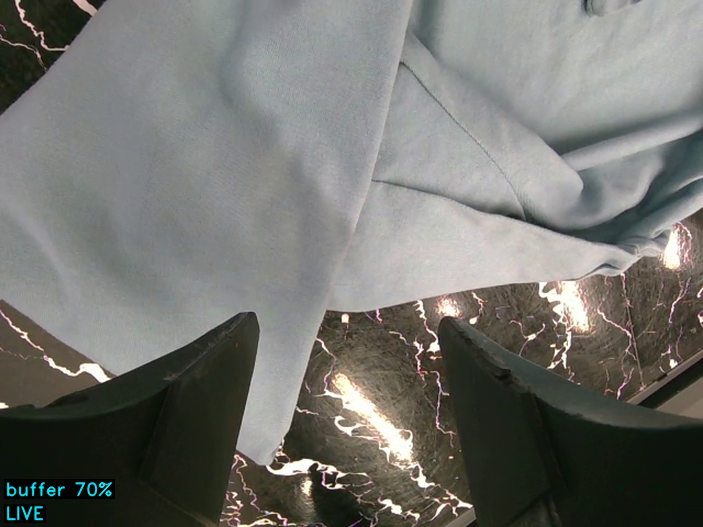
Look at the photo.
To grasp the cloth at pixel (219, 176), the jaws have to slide left.
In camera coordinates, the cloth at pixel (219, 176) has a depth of 17.3 cm.
